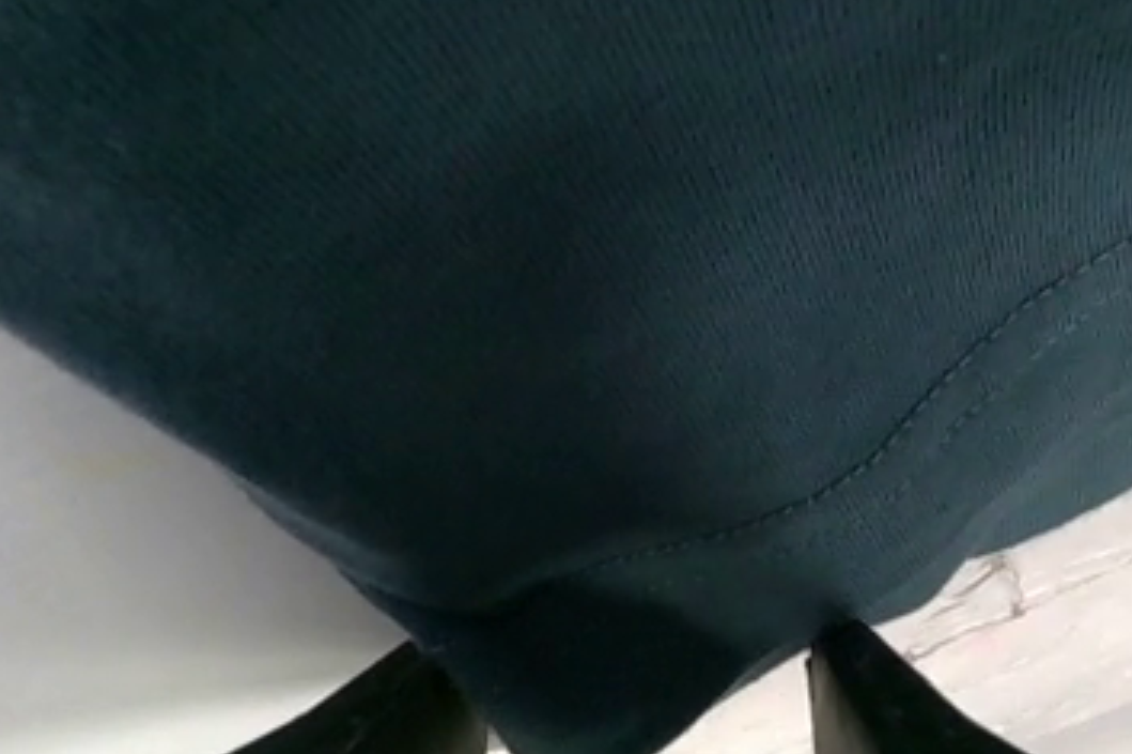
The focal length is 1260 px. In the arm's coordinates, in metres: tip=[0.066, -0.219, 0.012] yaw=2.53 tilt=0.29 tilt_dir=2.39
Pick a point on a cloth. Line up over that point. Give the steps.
Cloth: pixel (678, 171)
Spot straight below the gripper: (642, 632)
Gap right in the picture ≈ 0.002 m
Gap up in the picture ≈ 0.075 m
Picture right, in the arm's axes = (cos(yaw), sin(yaw)) = (cos(2.53), sin(2.53)) = (-0.819, 0.574)
Picture up, in the arm's axes = (-sin(yaw), cos(yaw)) = (-0.574, -0.819)
Move = gap right × picture right + gap up × picture up = 0.002 × (-0.819, 0.574) + 0.075 × (-0.574, -0.819) = (-0.045, -0.060) m
New position = tip + move = (0.066, -0.219) + (-0.045, -0.060) = (0.021, -0.279) m
Length of the move = √((-0.045)² + (-0.060)²) = 0.075 m
Already lined up (within 0.02 m)? 0.075 ≥ 0.02, so no
